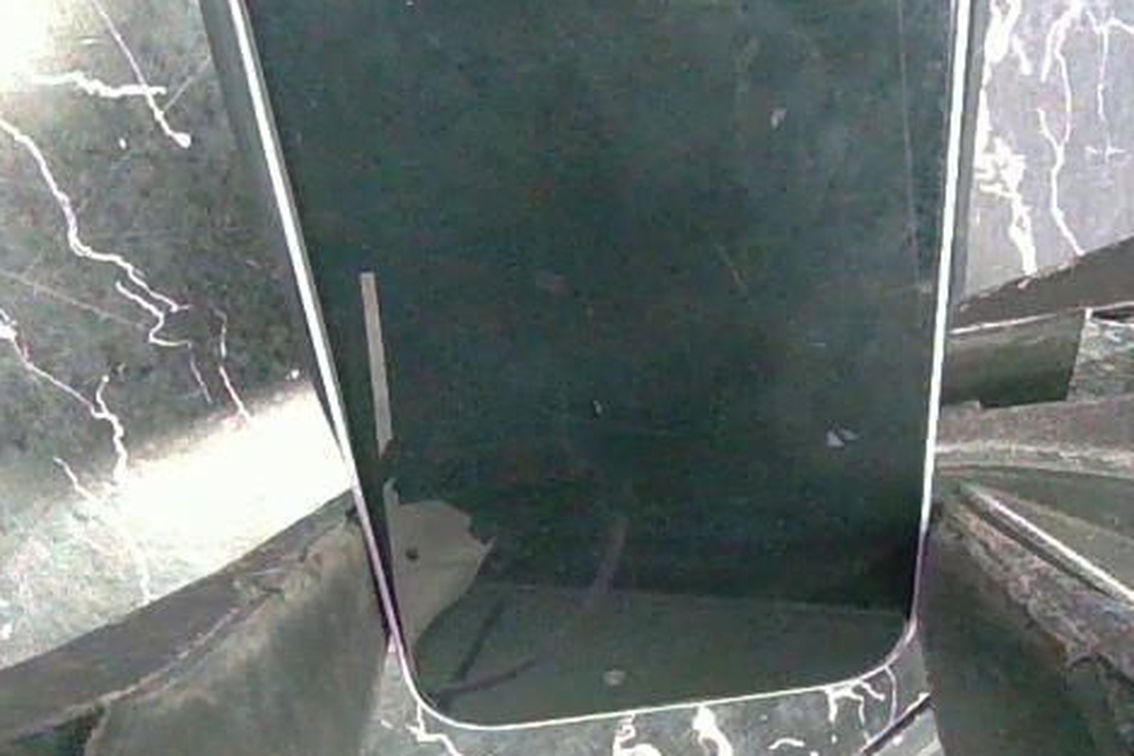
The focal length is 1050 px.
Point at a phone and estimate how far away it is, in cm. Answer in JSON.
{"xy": [594, 54], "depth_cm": 9.8}
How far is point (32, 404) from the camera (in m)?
0.194
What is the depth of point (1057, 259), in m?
0.340
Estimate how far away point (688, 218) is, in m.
0.108
